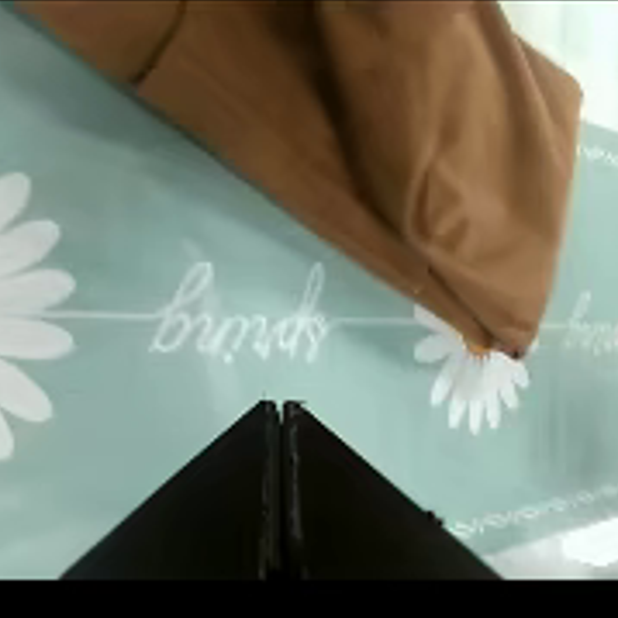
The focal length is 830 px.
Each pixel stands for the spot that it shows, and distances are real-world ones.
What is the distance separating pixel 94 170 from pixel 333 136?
12.2 centimetres

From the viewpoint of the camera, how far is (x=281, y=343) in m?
0.372

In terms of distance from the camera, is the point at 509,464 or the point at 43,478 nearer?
the point at 43,478

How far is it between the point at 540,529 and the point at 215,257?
0.993ft

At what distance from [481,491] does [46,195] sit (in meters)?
0.305

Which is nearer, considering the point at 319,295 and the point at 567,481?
the point at 319,295

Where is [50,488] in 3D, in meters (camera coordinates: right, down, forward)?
(-0.093, 0.065, 0.297)

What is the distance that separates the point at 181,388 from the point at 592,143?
356 millimetres

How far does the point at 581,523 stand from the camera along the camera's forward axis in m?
0.559

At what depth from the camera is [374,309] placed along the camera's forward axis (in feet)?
1.357

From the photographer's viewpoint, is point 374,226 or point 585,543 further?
point 585,543

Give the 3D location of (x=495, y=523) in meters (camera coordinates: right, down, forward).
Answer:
(0.109, 0.126, 0.490)

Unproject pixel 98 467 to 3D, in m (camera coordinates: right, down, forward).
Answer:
(-0.079, 0.060, 0.310)

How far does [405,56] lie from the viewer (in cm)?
37.3

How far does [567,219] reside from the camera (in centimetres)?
53.7

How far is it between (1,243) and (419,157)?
0.192 m

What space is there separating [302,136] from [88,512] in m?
0.184

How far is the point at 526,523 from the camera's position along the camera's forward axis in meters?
0.513

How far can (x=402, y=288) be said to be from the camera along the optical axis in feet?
1.394

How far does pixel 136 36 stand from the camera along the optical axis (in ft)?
1.031

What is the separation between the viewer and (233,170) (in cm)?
35.1
